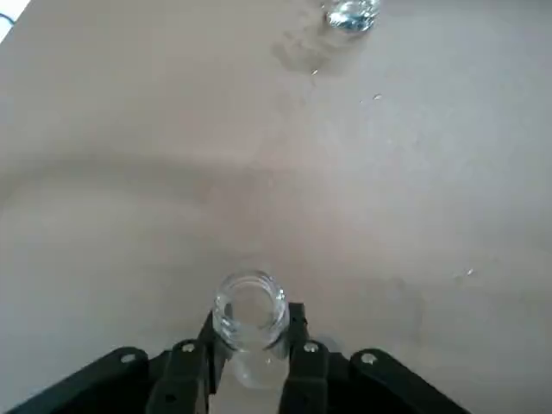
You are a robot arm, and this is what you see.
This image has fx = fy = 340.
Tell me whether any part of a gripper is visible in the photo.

Yes, parts of a gripper can be seen at the bottom edge.

How far is the spot near (250, 331) from me, looking through this camera? Measure in inches. Number only.

4.9

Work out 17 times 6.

It's 102.

Estimate, in the real 3D scene, the distance from the spot at pixel (350, 64) to the spot near (250, 331). Measure in inches. Number only.

12.5

Estimate depth: the spot at pixel (260, 244). Measure in inches. Number only.

10.7

Which is nearest the camera out of the spot at pixel (485, 350) and the spot at pixel (259, 77)?

spot at pixel (485, 350)

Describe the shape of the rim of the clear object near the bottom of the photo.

The rim is round, like a ring.

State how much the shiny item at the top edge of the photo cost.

I can't tell what it cost from the photo.

